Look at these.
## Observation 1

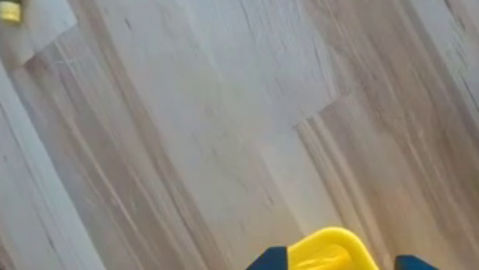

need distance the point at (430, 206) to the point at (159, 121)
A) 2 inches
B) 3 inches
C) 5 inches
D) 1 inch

C) 5 inches

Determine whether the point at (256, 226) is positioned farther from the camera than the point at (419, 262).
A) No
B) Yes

B) Yes

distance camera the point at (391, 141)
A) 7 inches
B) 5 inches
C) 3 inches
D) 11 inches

A) 7 inches

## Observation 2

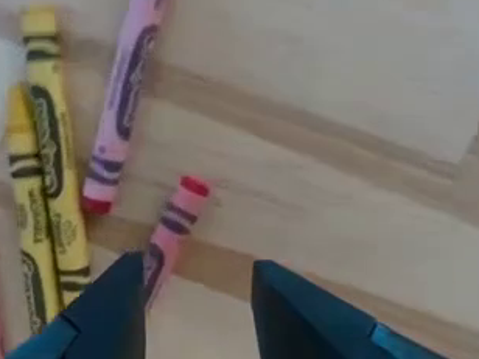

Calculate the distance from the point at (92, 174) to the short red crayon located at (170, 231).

1 inch

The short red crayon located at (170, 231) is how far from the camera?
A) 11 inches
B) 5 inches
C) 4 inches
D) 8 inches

B) 5 inches

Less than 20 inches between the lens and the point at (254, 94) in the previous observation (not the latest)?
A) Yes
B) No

A) Yes

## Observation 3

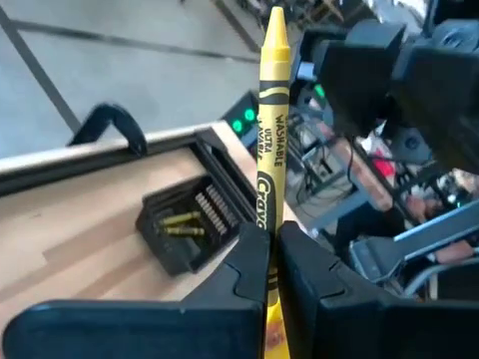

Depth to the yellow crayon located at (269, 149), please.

4 inches

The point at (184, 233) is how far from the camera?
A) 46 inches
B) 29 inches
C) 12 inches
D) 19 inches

D) 19 inches

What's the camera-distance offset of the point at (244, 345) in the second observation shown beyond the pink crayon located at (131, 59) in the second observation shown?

1 inch

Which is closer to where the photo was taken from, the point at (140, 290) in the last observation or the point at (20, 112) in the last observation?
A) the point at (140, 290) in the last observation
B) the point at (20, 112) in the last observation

A) the point at (140, 290) in the last observation

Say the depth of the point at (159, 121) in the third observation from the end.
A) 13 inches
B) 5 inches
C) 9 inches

C) 9 inches

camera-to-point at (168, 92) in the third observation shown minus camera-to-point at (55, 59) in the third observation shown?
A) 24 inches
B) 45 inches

A) 24 inches

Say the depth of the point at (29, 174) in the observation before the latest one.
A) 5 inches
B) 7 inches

A) 5 inches

